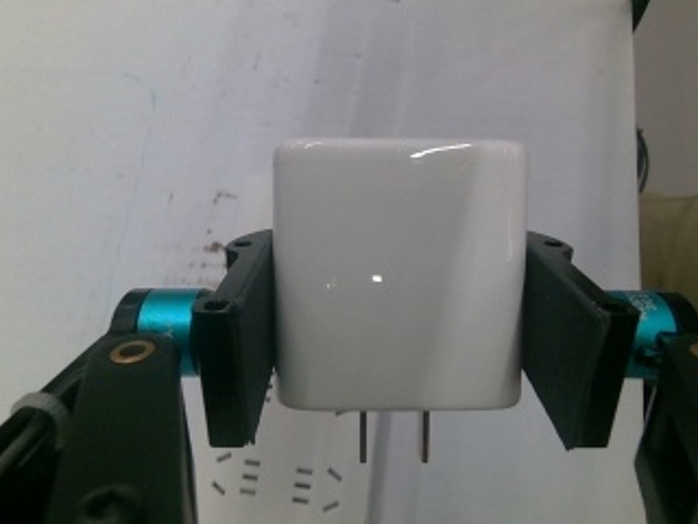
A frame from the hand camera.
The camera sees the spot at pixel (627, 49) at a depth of 289 mm.
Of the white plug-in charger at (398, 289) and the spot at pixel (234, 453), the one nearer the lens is the white plug-in charger at (398, 289).
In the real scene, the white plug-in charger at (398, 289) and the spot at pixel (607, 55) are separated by 293 mm, point to point.
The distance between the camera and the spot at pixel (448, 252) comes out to 76 mm.
